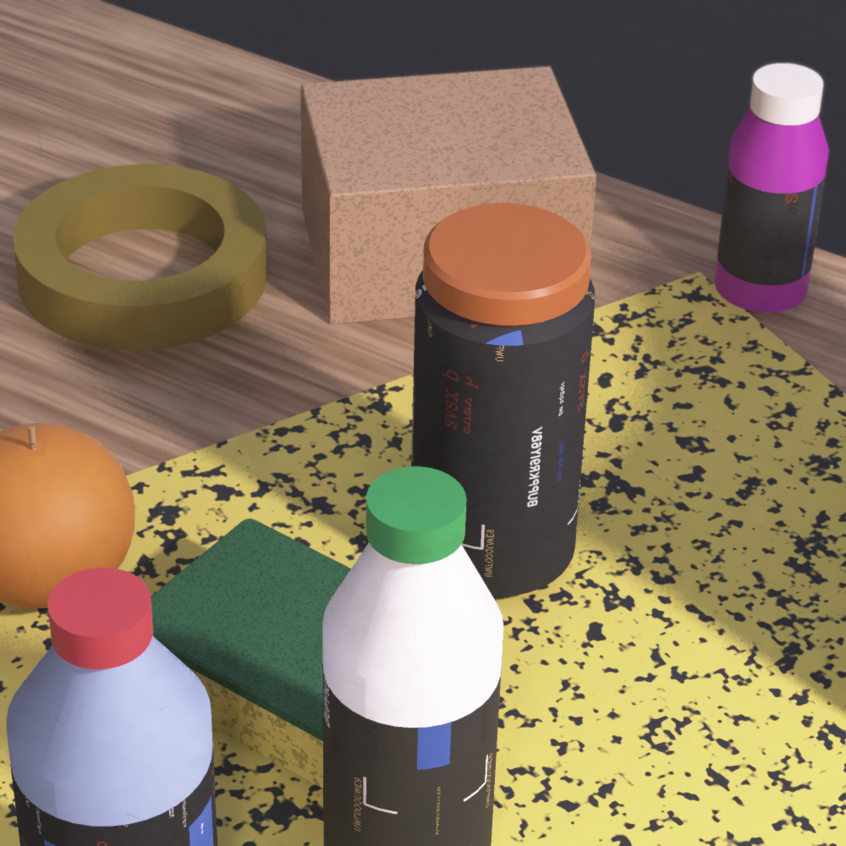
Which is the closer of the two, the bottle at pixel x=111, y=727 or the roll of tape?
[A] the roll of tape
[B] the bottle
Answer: [B]
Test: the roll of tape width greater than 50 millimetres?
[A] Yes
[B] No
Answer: [A]
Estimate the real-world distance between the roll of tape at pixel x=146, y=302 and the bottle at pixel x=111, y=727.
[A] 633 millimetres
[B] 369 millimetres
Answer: [B]
